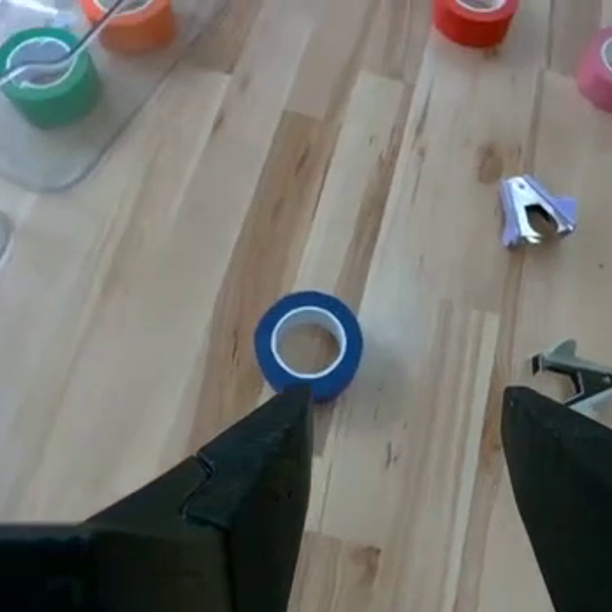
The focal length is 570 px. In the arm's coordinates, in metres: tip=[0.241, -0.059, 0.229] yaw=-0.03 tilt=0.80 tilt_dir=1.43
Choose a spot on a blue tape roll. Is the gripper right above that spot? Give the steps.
Blue tape roll: pixel (310, 343)
Going straight down, the gripper lands at: (329, 531)
Gap right in the picture: about -0.014 m
Gap up in the picture: about 0.107 m
Picture right, in the arm's axes = (cos(yaw), sin(yaw)) = (cos(-0.03), sin(-0.03)) = (1.000, -0.030)
Picture up, in the arm's axes = (-sin(yaw), cos(yaw)) = (0.030, 1.000)
Move = gap right * picture right + gap up * picture up = -0.014 * (1.000, -0.030) + 0.107 * (0.030, 1.000) = (-0.011, 0.107) m
Target = tip + move = (0.241, -0.059) + (-0.011, 0.107) = (0.230, 0.048) m
Distance to move = sqrt((-0.011)^2 + 0.107^2) = 0.108 m
Lined up (within 0.02 m)? 0.108 >= 0.02, so no
